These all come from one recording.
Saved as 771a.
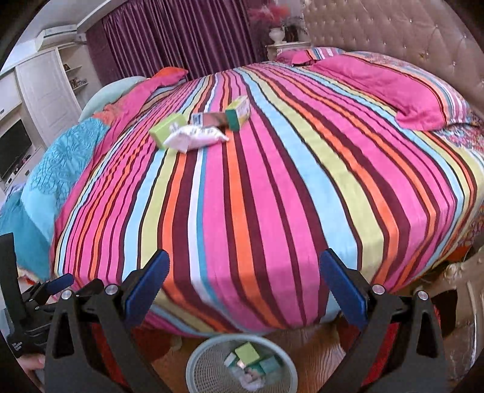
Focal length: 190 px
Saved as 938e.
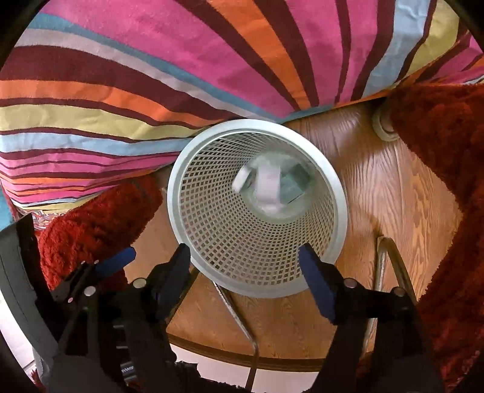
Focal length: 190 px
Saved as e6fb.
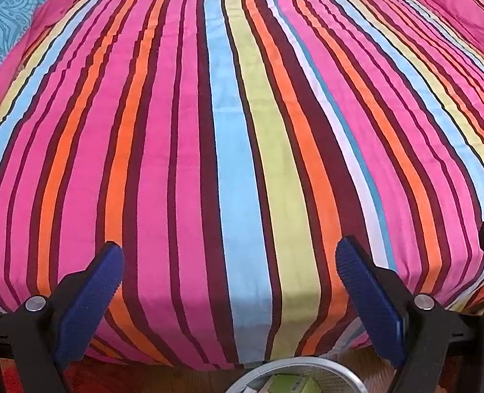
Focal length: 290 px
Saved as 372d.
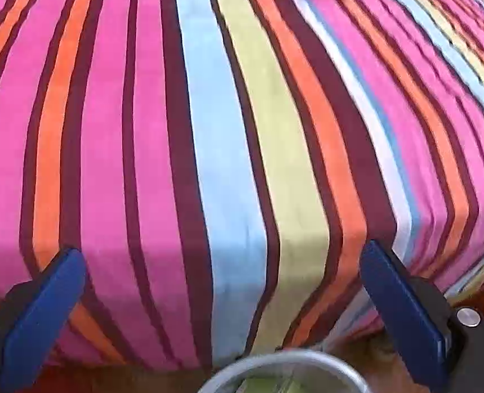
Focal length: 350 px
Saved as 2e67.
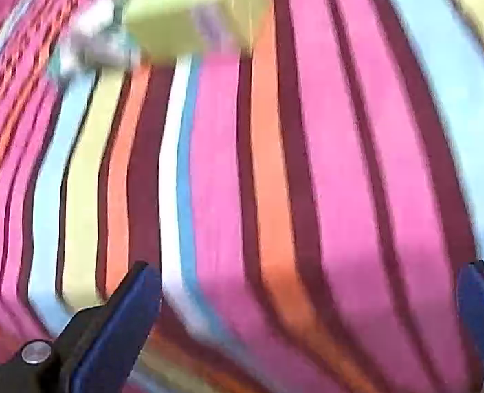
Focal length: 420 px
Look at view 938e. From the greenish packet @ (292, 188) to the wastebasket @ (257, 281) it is 9.0 inches.
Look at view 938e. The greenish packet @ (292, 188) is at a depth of 16.4 inches.
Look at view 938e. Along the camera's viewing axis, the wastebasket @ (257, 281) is 10.8 inches out.
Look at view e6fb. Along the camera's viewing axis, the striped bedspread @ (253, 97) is 11.8 inches out.
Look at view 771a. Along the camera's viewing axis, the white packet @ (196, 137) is 12.5 inches out.
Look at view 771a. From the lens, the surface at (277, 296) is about 7.3 inches away.
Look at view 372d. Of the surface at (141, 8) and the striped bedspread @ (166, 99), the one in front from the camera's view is the striped bedspread @ (166, 99).
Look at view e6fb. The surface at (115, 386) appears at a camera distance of 12.5 inches.
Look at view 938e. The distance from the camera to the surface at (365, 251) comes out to 15.6 inches.
